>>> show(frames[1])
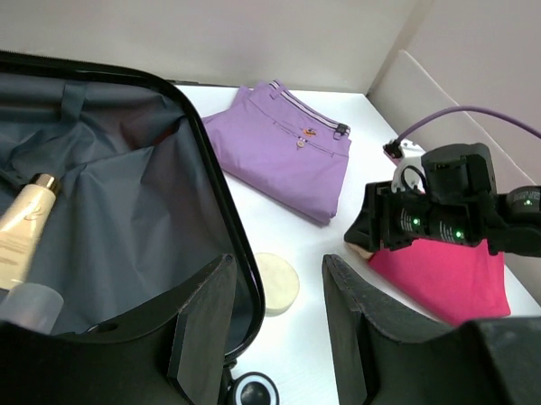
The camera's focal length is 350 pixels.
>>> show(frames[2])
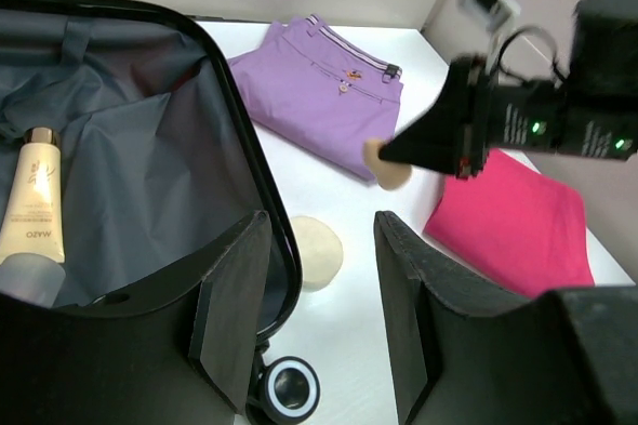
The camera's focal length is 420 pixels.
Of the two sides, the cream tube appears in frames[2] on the left.
